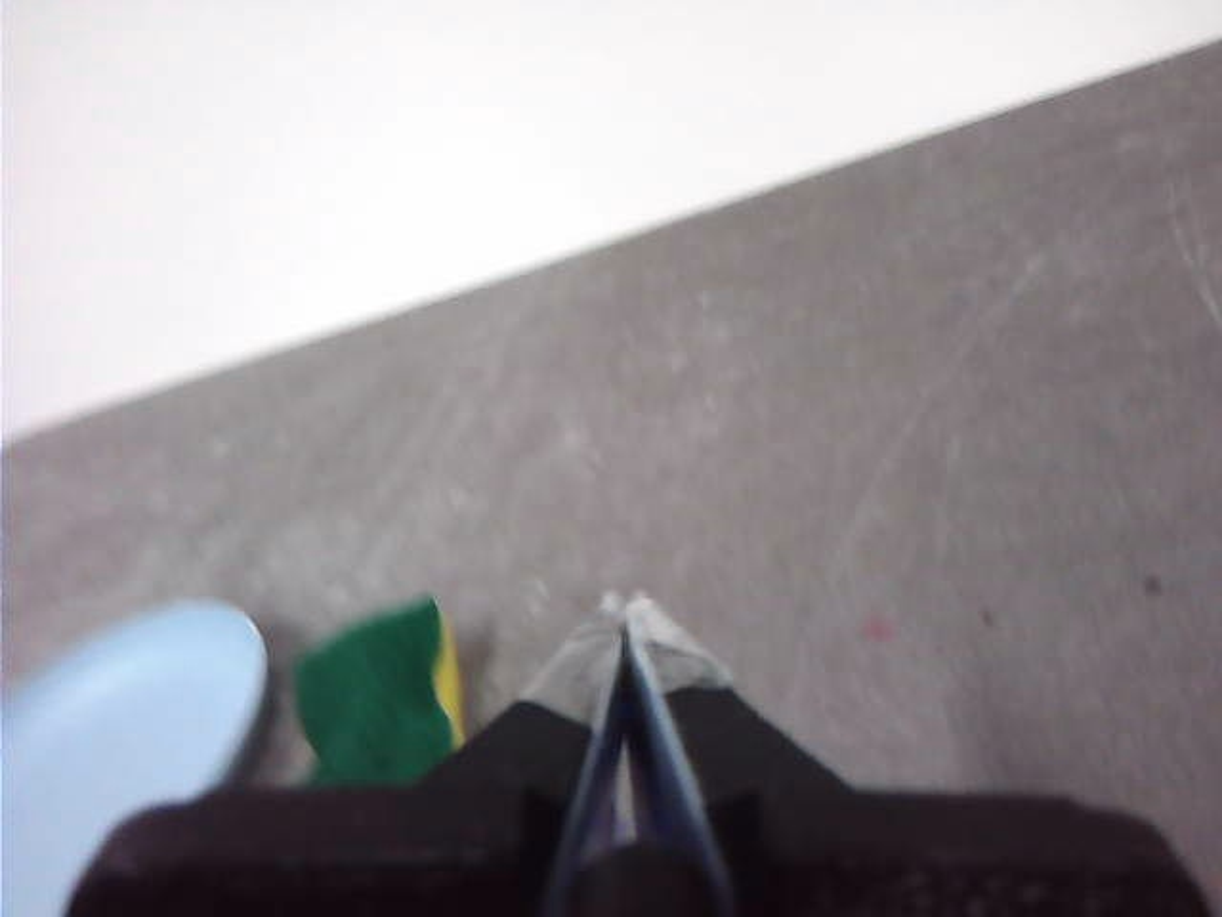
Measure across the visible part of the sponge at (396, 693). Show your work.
Actual span ≈ 6.7 cm
Edge pixels: (299, 715), (459, 680)
Span in pixels = √((459 - 299)² + (715 - 680)²) = 164 px
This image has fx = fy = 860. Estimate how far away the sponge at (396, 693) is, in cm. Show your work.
Depth = focal length × actual span / span in pixels = 860 × 6.7 / 164 = 35.1 cm
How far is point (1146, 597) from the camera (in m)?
0.28
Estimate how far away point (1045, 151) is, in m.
0.59
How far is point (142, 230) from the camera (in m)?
0.82
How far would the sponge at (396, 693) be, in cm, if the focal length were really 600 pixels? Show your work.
Depth = focal length × actual span / span in pixels = 600 × 6.7 / 164 = 24.5 cm
